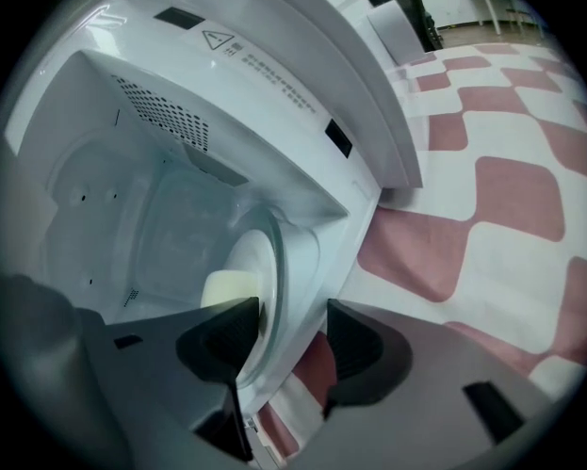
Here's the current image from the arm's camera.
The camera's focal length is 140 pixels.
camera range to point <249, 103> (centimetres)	4.2
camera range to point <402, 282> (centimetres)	9.0
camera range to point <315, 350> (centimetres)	11.6
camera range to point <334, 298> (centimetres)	10.5
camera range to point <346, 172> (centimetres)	7.9
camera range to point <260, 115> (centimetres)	4.6
